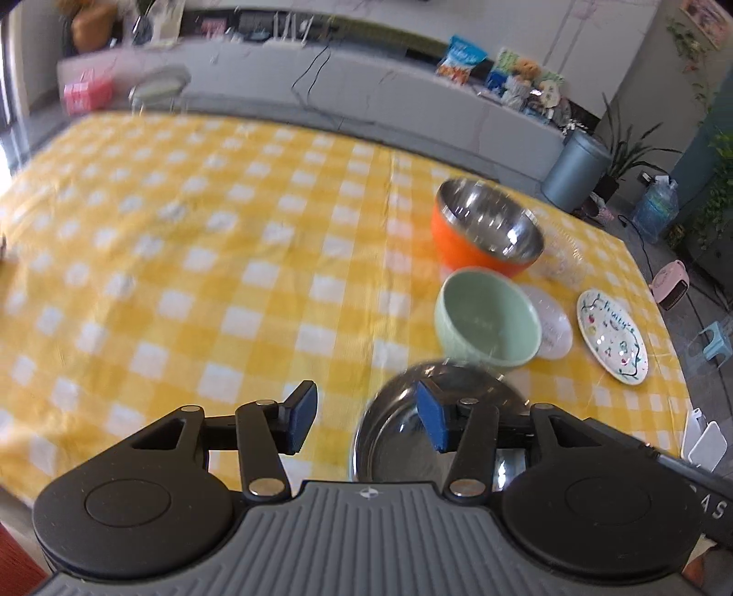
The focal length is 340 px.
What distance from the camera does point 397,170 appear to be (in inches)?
18.29

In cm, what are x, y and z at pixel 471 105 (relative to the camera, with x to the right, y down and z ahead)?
(49.1, -94.8, 136.7)

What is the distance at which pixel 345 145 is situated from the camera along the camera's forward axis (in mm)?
479

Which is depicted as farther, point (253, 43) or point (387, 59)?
point (387, 59)

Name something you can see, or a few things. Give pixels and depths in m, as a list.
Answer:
- green bowl (488, 318): 0.303 m
- tabletop (192, 284): 0.273 m

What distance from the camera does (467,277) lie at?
28.9 cm

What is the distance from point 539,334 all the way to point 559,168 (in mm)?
1584

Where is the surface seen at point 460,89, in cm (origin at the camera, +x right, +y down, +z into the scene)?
(43.4, -101.3, 132.9)

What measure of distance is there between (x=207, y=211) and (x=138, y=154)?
19.3 cm

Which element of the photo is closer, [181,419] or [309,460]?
[181,419]

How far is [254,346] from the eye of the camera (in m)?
0.26

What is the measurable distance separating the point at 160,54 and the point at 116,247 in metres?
1.73

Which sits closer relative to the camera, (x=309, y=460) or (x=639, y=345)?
(x=309, y=460)

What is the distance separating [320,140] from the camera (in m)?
0.47

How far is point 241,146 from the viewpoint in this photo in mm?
422

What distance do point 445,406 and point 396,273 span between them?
0.784 feet

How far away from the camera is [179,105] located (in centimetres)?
112.0

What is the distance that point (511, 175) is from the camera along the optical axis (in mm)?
1553
